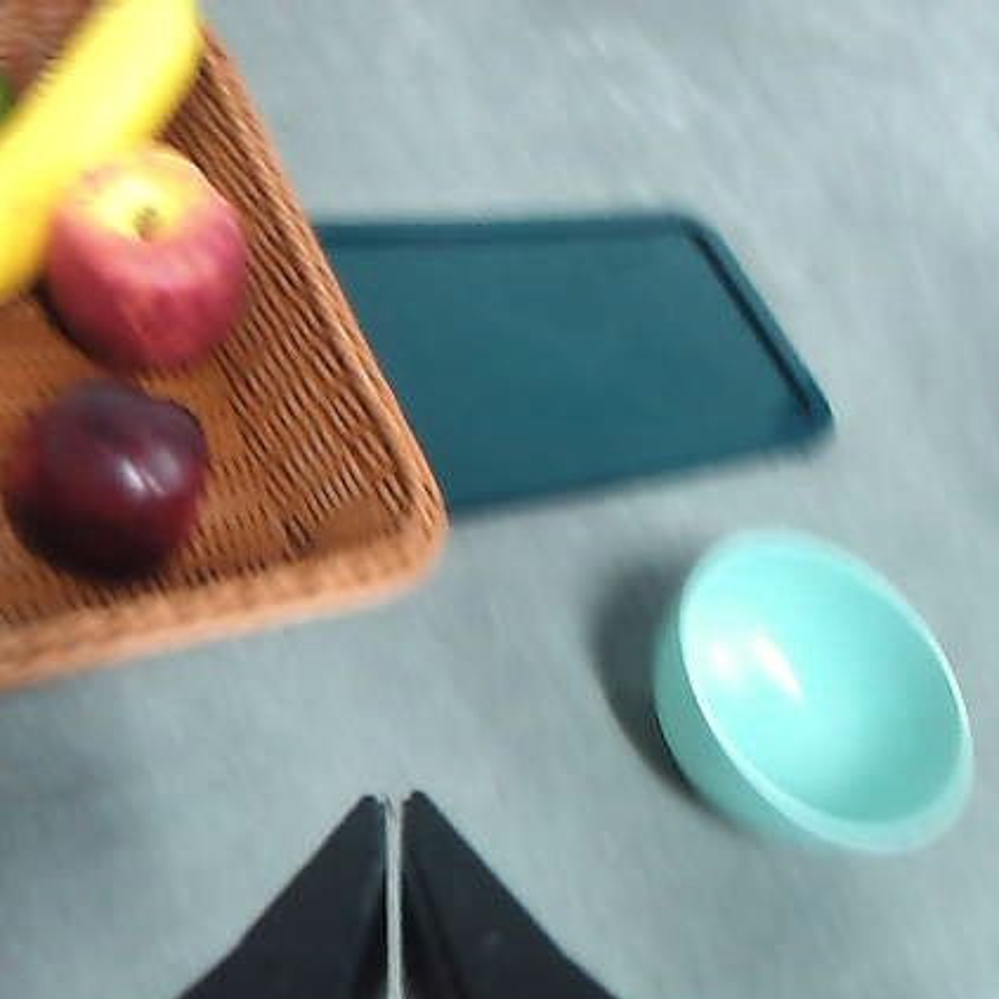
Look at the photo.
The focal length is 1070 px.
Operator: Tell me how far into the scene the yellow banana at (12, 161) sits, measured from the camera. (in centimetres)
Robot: 38.3 centimetres
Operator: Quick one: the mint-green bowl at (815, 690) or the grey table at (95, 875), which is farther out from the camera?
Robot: the mint-green bowl
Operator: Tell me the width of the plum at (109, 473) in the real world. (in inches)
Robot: 2.3 inches
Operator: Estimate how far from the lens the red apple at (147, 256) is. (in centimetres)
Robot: 35.7 centimetres
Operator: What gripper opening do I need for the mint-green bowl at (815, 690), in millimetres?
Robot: 120 millimetres
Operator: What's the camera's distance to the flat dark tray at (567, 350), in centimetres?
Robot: 51.2 centimetres
